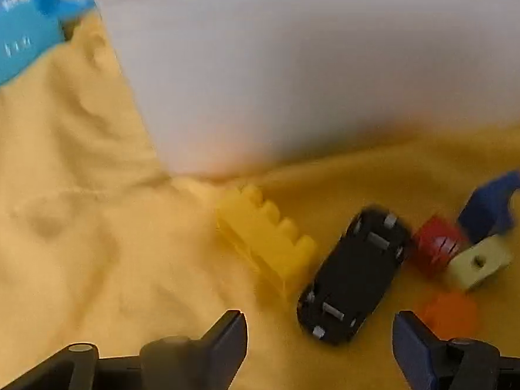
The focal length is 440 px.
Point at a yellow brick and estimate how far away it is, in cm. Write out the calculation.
Position in the image: (268, 239)
Opposite edges: (225, 196), (308, 277)
Size in pixels = √((308 - 225)² + (277 - 196)²) = 116 px
True size ≈ 5.4 cm
Depth = focal length × true size / size in pixels = 440 × 5.4 / 116 = 20.5 cm
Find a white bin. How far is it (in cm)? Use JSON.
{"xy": [337, 10], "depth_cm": 16.0}
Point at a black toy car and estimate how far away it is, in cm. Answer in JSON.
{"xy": [356, 275], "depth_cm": 19.1}
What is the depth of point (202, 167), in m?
0.22
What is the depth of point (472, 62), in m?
0.20
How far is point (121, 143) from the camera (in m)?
0.24
